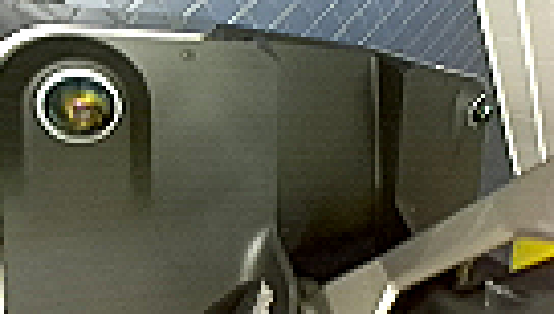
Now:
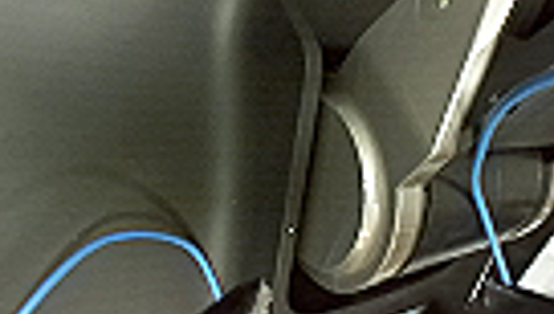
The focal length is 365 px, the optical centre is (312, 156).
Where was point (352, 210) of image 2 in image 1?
out of view
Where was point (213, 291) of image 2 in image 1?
out of view
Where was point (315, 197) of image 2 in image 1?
out of view
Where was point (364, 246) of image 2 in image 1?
out of view
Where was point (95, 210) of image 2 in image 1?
out of view
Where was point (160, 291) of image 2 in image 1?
out of view
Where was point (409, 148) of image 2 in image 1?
out of view
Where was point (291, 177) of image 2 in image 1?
out of view
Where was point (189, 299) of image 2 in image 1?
out of view
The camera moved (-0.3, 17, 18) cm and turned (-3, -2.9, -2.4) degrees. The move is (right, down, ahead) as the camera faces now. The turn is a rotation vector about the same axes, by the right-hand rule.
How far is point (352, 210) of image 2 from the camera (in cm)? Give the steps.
Same point in image 1: out of view, so can't triangulate
Depth by eye ~ 18.1 cm
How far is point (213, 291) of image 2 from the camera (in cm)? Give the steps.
Same point in image 1: out of view, so can't triangulate
Depth by eye ~ 22.2 cm
